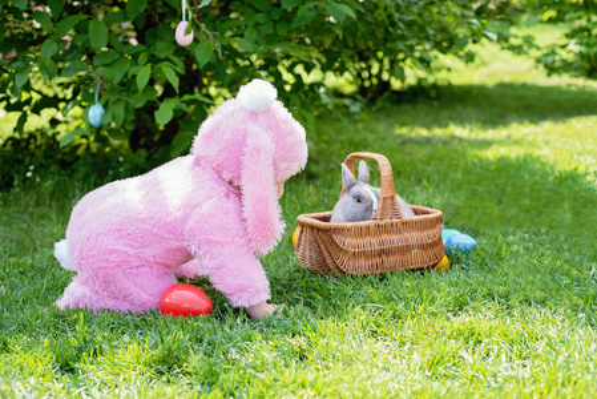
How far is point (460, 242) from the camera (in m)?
3.03
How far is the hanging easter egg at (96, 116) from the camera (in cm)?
315.4
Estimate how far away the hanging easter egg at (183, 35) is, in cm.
263.9
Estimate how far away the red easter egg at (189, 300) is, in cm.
230.3
